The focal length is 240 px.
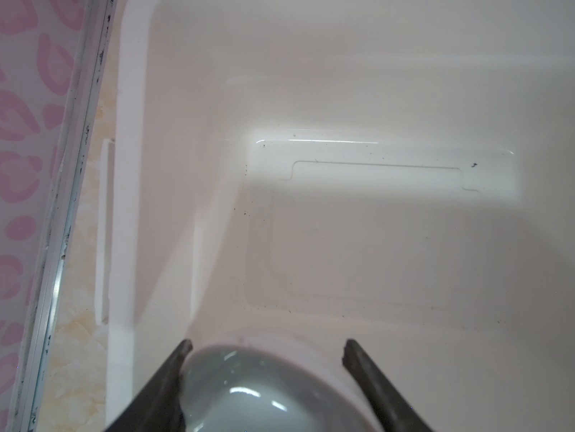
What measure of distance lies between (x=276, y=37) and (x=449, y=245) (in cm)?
24.7

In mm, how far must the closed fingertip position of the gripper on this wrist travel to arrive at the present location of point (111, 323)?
69

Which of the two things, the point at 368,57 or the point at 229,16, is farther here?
the point at 368,57

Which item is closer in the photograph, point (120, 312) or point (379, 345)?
point (120, 312)

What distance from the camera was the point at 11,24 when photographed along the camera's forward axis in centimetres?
23.7

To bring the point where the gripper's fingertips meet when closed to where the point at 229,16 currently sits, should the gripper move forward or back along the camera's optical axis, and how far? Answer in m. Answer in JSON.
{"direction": "forward", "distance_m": 0.019}

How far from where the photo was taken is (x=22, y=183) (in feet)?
0.923

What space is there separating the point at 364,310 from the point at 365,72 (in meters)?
0.214

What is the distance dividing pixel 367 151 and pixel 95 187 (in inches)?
12.45

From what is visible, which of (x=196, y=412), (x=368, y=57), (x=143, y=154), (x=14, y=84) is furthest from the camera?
(x=14, y=84)

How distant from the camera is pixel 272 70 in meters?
0.153

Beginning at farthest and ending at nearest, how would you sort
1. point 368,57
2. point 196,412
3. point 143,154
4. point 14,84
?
point 14,84 > point 368,57 > point 143,154 > point 196,412

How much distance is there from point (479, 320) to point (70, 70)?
0.577 metres

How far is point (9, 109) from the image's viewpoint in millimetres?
253

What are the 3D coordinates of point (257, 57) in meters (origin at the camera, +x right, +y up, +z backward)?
(-0.018, 0.087, -0.141)

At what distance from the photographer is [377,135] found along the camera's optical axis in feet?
0.836

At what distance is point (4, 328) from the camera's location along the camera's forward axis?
297 millimetres

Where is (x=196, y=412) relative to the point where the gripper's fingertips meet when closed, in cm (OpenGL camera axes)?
(-2.1, -1.1, 1.5)

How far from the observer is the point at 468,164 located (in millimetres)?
261

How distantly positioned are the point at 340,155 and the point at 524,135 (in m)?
0.158

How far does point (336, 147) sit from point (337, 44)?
5.29 inches

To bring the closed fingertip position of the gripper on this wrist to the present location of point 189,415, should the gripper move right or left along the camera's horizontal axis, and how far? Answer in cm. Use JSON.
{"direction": "left", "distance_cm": 2.4}

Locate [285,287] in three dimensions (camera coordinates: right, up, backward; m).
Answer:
(-0.004, -0.074, -0.269)

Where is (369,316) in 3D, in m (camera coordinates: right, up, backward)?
(0.086, -0.101, -0.269)

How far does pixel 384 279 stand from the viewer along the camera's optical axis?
0.266 meters

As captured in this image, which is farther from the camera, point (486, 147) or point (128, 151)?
point (486, 147)

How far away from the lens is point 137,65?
0.318 ft
